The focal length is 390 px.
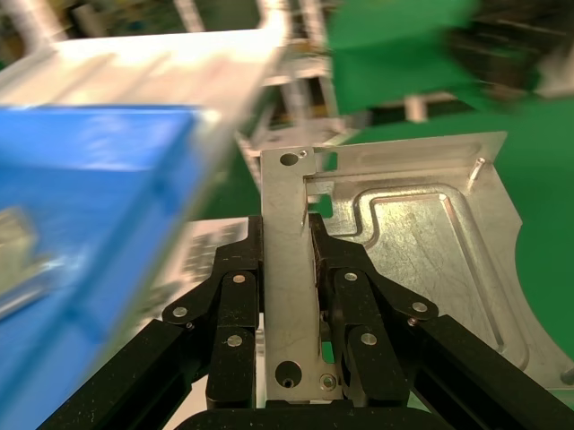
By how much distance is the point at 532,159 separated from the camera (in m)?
0.654

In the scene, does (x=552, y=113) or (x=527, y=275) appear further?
(x=552, y=113)

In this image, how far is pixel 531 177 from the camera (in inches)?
24.58

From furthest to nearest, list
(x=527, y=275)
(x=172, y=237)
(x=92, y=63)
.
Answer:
1. (x=92, y=63)
2. (x=527, y=275)
3. (x=172, y=237)

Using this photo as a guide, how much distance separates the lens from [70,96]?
0.597 m

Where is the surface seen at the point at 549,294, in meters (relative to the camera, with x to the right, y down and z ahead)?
(0.309, 0.094, 0.481)

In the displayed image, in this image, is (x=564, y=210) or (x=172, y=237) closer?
(x=172, y=237)

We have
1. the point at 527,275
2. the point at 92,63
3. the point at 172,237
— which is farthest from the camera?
the point at 92,63

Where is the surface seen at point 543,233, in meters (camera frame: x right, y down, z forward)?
(0.343, 0.025, 0.546)

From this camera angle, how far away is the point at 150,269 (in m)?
0.281

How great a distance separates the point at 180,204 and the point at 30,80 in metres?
0.526

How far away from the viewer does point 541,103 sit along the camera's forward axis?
755 mm

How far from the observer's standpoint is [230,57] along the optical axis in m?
0.580

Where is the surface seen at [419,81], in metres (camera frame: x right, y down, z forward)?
(0.446, -0.456, 1.363)

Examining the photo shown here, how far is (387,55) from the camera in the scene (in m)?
1.325

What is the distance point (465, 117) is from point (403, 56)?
63.0cm

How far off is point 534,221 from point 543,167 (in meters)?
0.123

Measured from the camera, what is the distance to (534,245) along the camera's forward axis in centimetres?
53.5

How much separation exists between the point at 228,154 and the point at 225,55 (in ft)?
0.891

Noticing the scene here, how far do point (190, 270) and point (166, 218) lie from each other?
0.558 metres

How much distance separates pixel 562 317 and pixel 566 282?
0.170 feet

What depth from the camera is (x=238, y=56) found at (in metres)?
0.577

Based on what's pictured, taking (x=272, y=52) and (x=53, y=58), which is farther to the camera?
(x=53, y=58)
